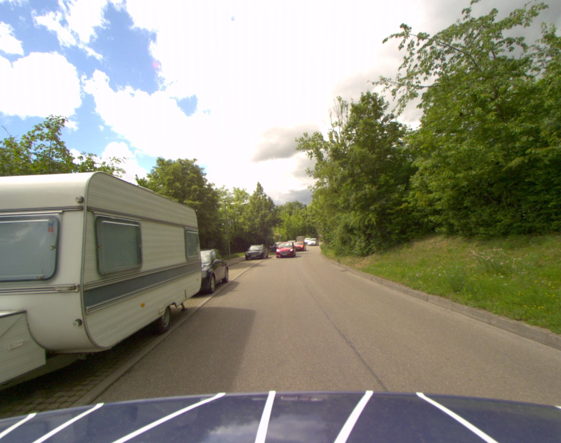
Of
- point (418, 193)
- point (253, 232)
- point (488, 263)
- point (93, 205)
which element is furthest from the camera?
point (253, 232)

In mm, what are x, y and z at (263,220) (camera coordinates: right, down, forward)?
(-2098, -61, 36714)

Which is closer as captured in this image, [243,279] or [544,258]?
[544,258]

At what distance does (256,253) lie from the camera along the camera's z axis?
2756cm

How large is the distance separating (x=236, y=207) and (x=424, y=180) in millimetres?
33036

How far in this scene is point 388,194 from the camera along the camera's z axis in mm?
15013

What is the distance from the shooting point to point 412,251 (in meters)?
12.9

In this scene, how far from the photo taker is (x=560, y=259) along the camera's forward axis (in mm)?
5849

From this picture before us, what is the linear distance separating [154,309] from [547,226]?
32.5 ft

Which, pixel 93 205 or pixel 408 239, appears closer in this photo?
pixel 93 205

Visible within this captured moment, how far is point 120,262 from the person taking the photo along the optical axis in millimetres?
3693

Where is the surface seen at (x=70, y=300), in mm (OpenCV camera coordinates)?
(-2024, 759, 2654)

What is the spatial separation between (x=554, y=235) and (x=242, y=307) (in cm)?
842

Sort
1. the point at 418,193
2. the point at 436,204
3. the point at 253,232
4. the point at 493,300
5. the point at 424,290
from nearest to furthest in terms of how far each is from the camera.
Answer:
1. the point at 493,300
2. the point at 424,290
3. the point at 436,204
4. the point at 418,193
5. the point at 253,232

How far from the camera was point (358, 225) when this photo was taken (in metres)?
16.8

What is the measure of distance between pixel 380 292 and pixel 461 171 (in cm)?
499

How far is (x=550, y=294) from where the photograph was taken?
5.25 meters

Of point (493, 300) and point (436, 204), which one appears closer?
point (493, 300)

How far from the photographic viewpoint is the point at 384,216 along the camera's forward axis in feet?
52.8

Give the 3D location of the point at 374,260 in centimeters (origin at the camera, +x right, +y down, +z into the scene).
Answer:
(479, 205, 1473)

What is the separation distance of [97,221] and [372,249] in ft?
51.5

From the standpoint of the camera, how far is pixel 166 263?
5088 millimetres

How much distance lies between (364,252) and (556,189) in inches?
386
